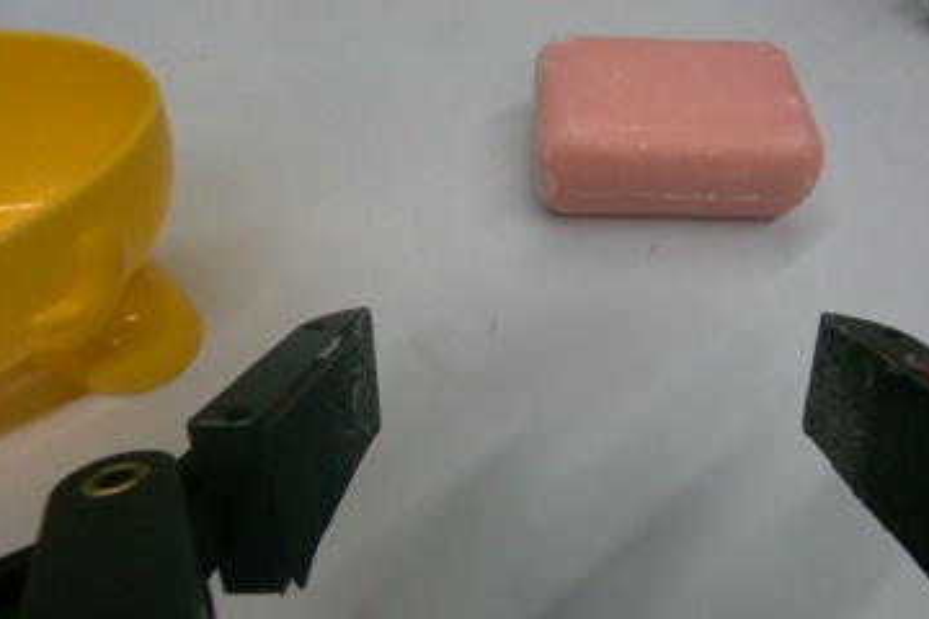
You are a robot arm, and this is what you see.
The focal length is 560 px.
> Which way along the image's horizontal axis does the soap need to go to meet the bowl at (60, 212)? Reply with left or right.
left
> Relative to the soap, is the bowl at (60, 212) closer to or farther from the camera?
closer
